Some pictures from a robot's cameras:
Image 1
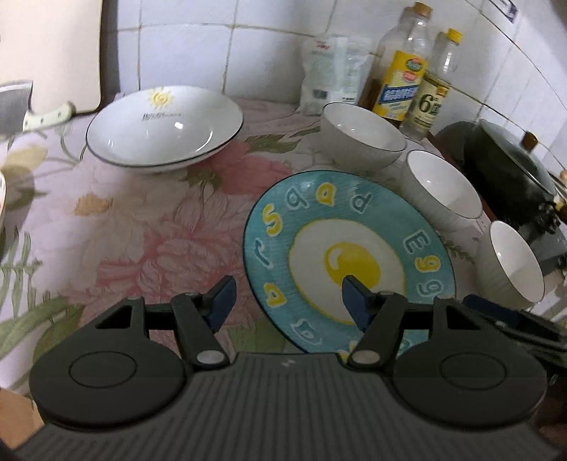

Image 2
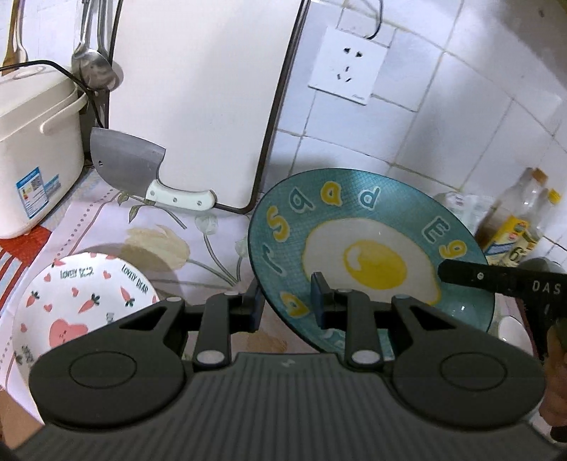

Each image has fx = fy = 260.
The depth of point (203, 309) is 0.094 metres.
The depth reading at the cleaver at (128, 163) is 0.367 metres.
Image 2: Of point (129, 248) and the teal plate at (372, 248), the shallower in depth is the teal plate at (372, 248).
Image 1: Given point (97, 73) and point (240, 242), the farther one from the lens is point (97, 73).
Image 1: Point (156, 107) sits 0.327 metres from the camera.
